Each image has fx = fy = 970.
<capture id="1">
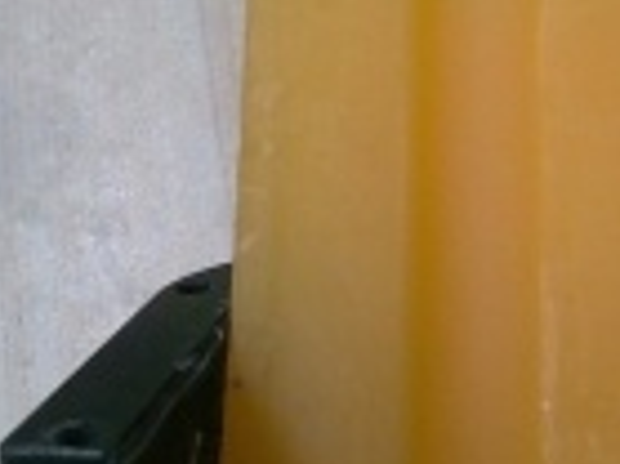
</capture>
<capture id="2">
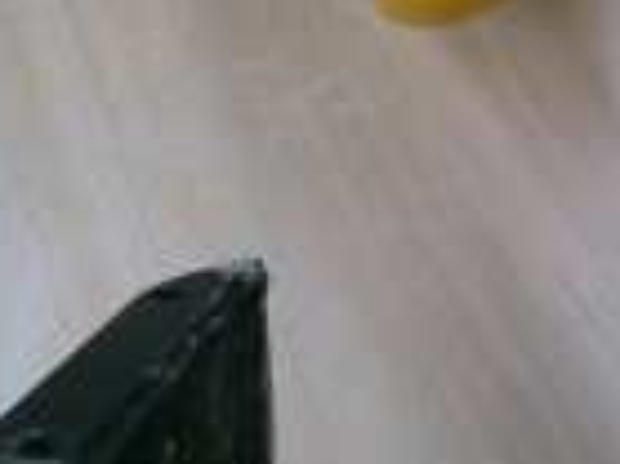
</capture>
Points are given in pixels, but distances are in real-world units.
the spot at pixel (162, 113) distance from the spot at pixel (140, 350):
14.2 cm
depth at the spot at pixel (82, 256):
21.0 cm
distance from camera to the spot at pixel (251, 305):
9.3 cm
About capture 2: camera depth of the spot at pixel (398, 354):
19.0 cm
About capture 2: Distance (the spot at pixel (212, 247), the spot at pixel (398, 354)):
4.5 cm
